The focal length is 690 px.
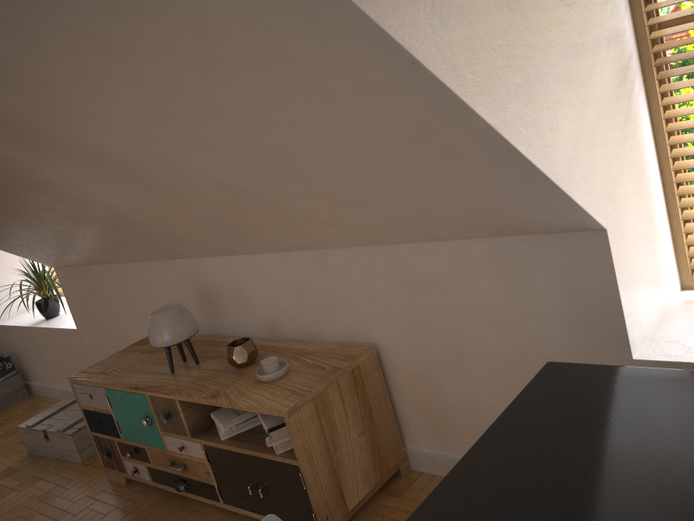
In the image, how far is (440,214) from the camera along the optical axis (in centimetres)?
237

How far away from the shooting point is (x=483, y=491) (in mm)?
1373

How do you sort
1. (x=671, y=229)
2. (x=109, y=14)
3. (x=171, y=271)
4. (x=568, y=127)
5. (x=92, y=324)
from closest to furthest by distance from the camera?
(x=109, y=14)
(x=568, y=127)
(x=671, y=229)
(x=171, y=271)
(x=92, y=324)

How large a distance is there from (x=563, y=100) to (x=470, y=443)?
1.55m

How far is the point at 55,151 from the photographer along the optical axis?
2.53m

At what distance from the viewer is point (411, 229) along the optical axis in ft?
8.51

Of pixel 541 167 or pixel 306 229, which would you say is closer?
pixel 541 167

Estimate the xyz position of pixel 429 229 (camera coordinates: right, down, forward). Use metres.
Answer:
(0.30, -0.12, 2.55)

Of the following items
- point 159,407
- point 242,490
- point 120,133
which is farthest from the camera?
point 159,407

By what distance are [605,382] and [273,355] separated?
1920mm

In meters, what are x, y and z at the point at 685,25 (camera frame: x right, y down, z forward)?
(1.19, -0.82, 2.37)

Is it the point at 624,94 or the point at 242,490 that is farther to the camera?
the point at 242,490

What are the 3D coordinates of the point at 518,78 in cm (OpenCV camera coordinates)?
(46, -49, 182)

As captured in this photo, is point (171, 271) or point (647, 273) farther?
point (171, 271)

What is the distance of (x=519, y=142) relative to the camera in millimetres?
1813

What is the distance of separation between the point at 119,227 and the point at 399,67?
89.2 inches

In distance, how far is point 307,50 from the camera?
1542 millimetres

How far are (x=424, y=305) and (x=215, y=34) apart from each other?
1574 mm

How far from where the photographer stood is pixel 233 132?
206cm

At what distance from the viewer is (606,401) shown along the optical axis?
1554 millimetres

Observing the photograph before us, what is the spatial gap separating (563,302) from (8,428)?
448 centimetres

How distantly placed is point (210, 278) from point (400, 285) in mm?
1268

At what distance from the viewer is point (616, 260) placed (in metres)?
2.26
